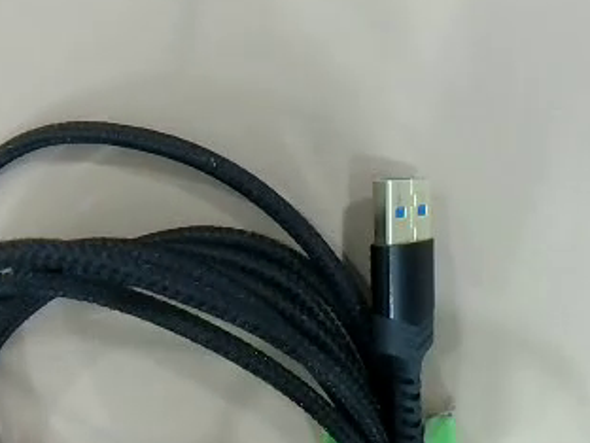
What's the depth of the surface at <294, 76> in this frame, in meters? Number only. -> 0.133
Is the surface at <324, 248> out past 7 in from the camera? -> no
